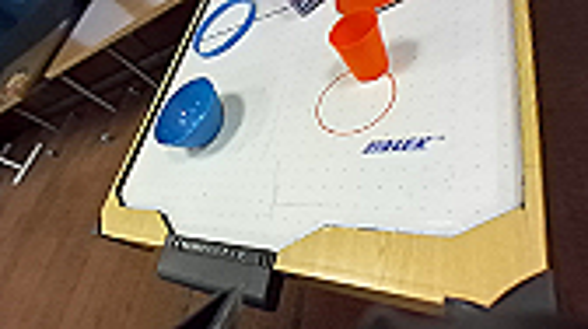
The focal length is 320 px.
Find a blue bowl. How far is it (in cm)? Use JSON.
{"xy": [183, 124], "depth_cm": 67.7}
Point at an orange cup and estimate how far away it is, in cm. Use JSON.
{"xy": [369, 57], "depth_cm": 43.8}
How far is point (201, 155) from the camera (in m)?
0.618
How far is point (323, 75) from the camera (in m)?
0.543
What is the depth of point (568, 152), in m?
0.947
